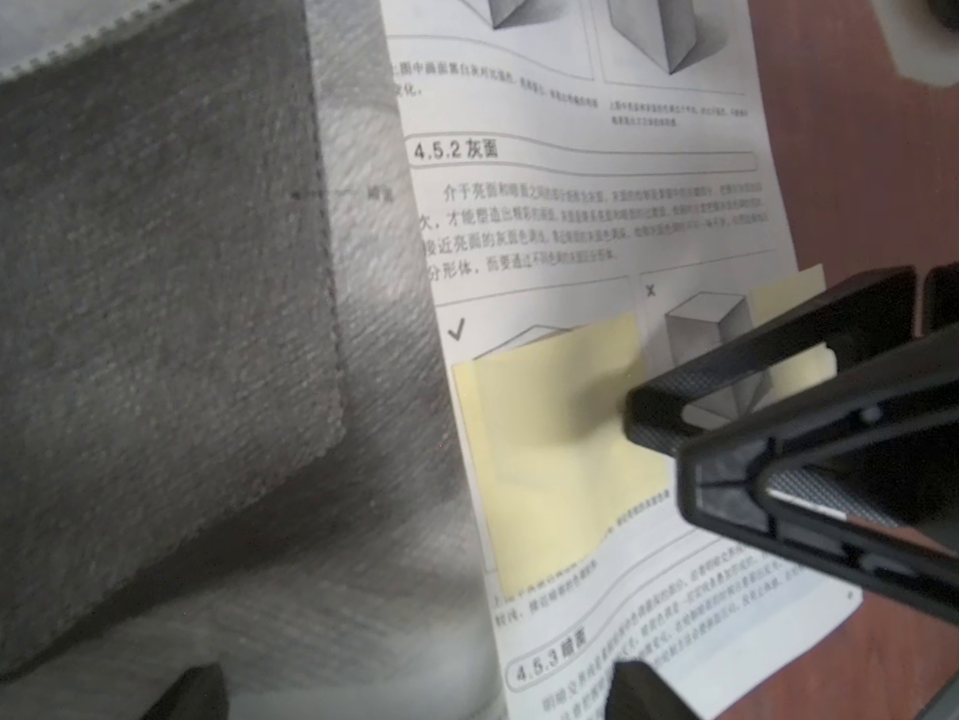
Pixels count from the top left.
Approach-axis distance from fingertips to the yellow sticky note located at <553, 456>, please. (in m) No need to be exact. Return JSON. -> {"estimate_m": 0.06}
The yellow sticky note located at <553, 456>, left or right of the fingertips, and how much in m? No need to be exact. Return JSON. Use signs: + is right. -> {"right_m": 0.03}
